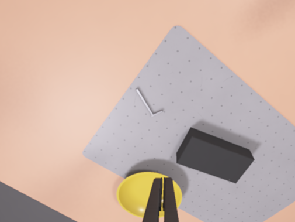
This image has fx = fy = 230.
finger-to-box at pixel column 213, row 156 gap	15.5 centimetres
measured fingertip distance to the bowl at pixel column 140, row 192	21.9 centimetres
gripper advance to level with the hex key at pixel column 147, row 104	14.3 centimetres
